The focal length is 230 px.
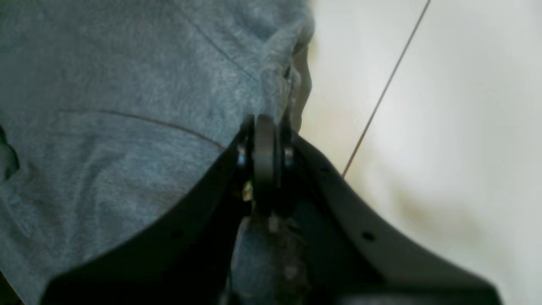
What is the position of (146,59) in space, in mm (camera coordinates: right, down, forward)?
(-100, -75, 185)

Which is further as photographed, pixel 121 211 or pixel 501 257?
pixel 121 211

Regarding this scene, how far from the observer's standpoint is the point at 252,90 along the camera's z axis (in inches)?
5.53

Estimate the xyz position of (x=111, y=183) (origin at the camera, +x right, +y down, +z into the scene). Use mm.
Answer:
(-122, 24, 176)

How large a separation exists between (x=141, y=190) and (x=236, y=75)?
0.108 metres

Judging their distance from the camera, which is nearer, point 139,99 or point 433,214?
point 433,214

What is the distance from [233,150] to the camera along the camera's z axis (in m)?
0.093

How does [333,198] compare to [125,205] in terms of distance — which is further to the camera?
[125,205]

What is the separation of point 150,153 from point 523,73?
23.1 cm

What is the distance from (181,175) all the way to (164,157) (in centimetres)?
2.1

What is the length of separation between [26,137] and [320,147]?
0.885ft

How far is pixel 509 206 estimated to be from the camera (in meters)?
0.113

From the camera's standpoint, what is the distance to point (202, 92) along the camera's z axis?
0.161 metres

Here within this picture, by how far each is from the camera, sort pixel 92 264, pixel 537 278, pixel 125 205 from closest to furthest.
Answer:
pixel 92 264 → pixel 537 278 → pixel 125 205

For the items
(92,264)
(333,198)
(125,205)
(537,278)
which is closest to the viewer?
(92,264)

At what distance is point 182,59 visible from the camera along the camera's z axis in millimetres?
173

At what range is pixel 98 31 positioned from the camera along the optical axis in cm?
19.8

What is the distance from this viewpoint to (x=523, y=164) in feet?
0.369

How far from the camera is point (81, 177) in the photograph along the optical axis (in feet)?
0.618

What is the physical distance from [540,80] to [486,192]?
62 mm

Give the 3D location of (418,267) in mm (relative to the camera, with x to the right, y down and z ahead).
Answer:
(31, 24, 48)

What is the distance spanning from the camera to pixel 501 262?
0.112m

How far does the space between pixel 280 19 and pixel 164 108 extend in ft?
0.349
